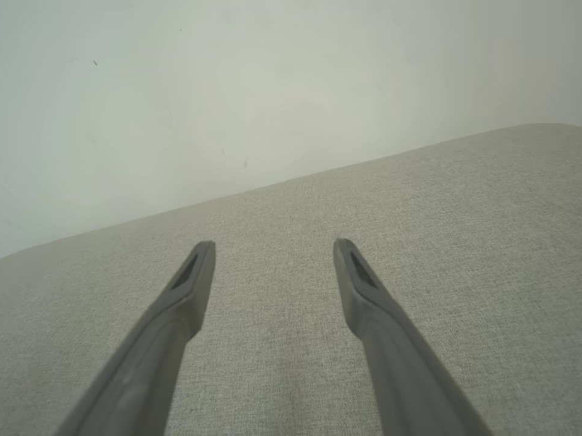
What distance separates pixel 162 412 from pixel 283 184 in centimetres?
39.3

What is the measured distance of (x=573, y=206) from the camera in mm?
242

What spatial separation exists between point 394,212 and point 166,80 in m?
0.472

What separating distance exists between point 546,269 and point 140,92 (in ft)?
2.061

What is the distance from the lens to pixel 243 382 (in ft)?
0.611

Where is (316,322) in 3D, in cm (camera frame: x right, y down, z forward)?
(1.8, 7.6, 20.9)

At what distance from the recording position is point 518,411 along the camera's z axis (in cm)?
13.8

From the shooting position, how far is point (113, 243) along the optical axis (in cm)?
41.8

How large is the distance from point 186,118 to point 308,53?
249mm

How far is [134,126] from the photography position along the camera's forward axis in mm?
577

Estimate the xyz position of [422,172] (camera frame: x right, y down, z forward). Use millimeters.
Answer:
(156, -54, 358)

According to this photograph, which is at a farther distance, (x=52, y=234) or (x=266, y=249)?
(x=52, y=234)

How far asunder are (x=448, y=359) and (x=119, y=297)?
29.5 cm

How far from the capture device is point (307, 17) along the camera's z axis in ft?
1.628

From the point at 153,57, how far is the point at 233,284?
1.525ft

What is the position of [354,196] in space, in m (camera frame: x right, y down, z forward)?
(0.073, -0.024, 0.344)

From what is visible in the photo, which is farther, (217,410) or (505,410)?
(217,410)

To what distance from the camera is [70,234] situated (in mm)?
689

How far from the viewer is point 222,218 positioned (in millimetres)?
386

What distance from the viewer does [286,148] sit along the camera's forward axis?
1.957 feet

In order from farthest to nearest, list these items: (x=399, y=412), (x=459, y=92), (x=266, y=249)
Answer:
(x=459, y=92)
(x=266, y=249)
(x=399, y=412)

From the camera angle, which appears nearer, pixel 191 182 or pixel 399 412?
pixel 399 412

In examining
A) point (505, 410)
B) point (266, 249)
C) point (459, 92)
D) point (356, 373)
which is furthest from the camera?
point (459, 92)
